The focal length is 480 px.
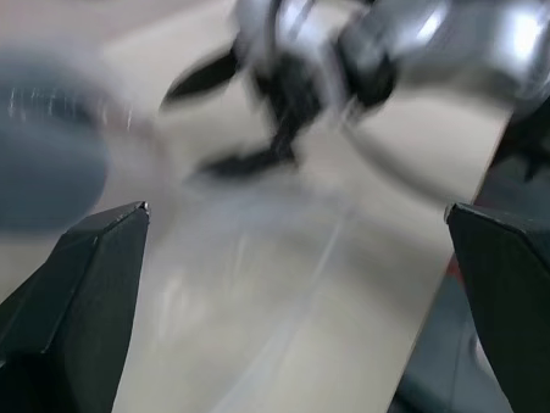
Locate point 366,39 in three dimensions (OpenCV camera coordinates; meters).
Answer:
(0.057, -0.105, 0.300)

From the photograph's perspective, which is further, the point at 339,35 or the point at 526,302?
the point at 339,35

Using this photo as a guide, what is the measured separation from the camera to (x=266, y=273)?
12.35 inches

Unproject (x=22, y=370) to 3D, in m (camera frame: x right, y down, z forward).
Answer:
(-0.032, 0.021, 0.059)

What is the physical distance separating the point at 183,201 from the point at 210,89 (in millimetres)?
85

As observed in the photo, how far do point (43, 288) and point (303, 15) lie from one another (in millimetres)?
269

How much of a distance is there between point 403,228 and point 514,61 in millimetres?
142

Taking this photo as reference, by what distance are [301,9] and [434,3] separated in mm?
83

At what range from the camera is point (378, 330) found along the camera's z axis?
0.305 meters

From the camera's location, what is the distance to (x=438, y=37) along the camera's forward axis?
296mm

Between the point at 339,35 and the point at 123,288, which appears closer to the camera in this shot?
the point at 123,288

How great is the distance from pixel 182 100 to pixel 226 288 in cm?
14.6

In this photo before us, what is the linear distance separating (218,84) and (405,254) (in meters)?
0.184

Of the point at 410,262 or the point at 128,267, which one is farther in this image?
the point at 410,262

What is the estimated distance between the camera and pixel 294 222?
351 mm

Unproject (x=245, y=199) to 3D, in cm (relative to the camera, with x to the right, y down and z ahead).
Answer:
(-2.2, -0.5, 35.2)

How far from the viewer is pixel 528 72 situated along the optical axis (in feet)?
0.949

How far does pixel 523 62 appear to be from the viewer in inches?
11.32

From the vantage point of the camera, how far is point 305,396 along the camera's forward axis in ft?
0.861

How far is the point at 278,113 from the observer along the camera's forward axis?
1.090 ft

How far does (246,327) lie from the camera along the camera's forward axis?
0.284 metres
